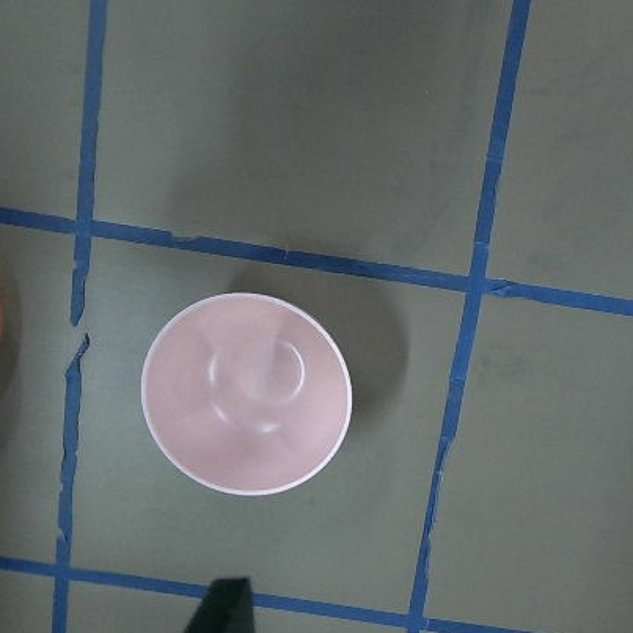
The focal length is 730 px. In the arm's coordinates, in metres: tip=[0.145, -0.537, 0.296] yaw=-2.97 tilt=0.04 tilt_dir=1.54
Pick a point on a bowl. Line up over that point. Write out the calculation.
Bowl: pixel (247, 396)
Where the gripper would land: (443, 351)
Error right in the image: about -0.125 m
Error up in the image: about -0.027 m
Image right, in the arm's axes = (cos(yaw), sin(yaw)) = (cos(-2.97), sin(-2.97)) = (-0.985, -0.171)
Image up, in the arm's axes = (-sin(yaw), cos(yaw)) = (0.171, -0.985)
Move = error right * image right + error up * image up = -0.125 * (-0.985, -0.171) + (-0.027) * (0.171, -0.985) = (0.119, 0.048) m
New position = tip + move = (0.145, -0.537) + (0.119, 0.048) = (0.264, -0.489) m
Length of the move = sqrt(0.119^2 + 0.048^2) = 0.128 m
Lined up to begin with (within 0.02 m)? 0.128 >= 0.02, so no
